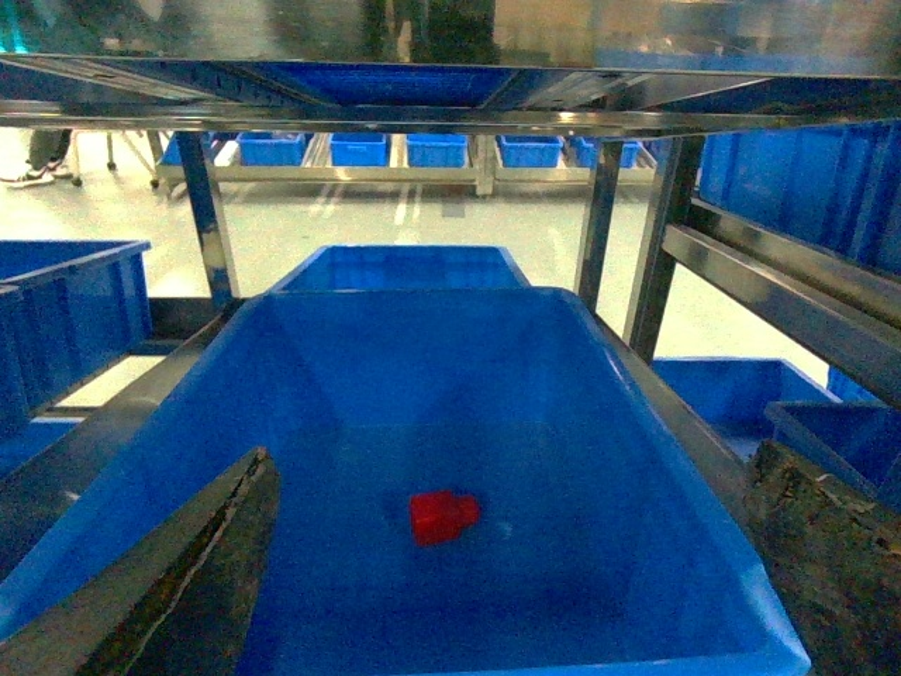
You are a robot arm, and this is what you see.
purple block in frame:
No.
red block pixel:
(446,517)
